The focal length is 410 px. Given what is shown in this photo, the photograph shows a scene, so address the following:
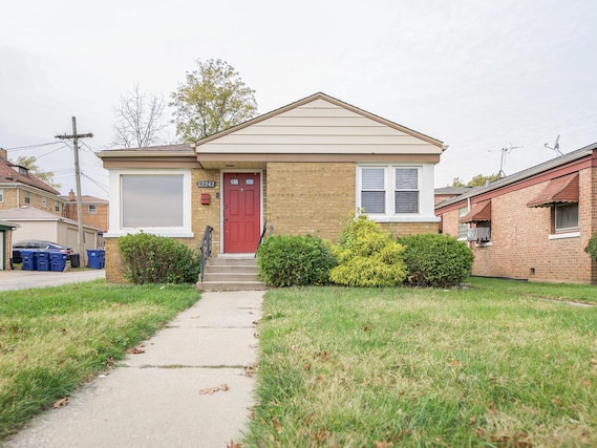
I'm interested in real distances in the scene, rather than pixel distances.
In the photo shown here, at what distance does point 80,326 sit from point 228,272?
5669 mm

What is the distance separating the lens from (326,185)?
11.0 m

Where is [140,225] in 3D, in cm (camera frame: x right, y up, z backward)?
(-442, -3, -1128)

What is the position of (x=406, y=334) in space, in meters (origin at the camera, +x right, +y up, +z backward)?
(1.09, -1.11, -4.16)

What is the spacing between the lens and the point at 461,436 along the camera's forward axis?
2023mm

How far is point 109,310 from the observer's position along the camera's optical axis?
219 inches

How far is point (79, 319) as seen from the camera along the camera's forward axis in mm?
4712

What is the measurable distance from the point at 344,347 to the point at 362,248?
5681 millimetres

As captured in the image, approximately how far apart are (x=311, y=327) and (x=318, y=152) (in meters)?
7.28

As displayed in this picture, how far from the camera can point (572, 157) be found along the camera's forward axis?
1199 cm

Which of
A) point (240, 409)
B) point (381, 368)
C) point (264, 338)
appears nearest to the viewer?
point (240, 409)

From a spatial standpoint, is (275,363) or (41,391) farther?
(275,363)

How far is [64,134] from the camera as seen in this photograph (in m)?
24.7

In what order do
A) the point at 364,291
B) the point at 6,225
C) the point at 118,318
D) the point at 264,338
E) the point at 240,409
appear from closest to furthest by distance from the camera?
the point at 240,409 < the point at 264,338 < the point at 118,318 < the point at 364,291 < the point at 6,225

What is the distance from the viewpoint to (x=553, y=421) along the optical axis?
2179 mm

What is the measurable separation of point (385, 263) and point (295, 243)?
203 cm

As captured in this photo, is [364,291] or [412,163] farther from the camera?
[412,163]

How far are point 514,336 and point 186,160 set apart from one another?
933cm

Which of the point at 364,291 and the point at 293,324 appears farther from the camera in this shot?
the point at 364,291

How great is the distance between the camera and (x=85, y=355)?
11.0ft

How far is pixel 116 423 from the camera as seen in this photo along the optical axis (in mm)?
2283

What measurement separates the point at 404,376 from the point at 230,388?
1217mm

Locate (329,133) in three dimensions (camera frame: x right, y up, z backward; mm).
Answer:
(847, 2441, -11111)
